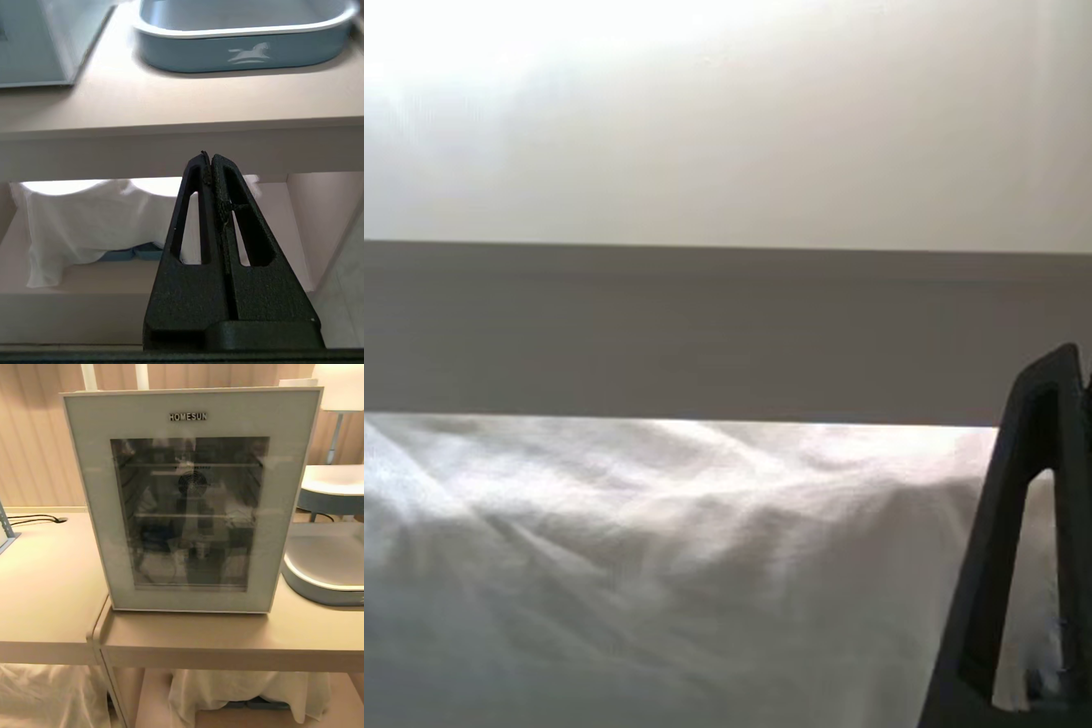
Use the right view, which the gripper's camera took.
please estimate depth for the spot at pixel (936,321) From the viewpoint of this photo, the spot at pixel (936,321) is 17.8 inches away.
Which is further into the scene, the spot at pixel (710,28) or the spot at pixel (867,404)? In this photo, of the spot at pixel (710,28) and the spot at pixel (867,404), the more distant one is the spot at pixel (710,28).
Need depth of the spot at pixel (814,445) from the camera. Looking through the camera, the spot at pixel (814,445) is about 30.0 inches away.
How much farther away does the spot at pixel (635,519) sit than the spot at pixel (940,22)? The range offset of the spot at pixel (635,519) beyond the spot at pixel (940,22) is 6.9 inches.
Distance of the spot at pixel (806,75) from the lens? The range from the camera to the spot at pixel (806,75) is 22.4 inches.
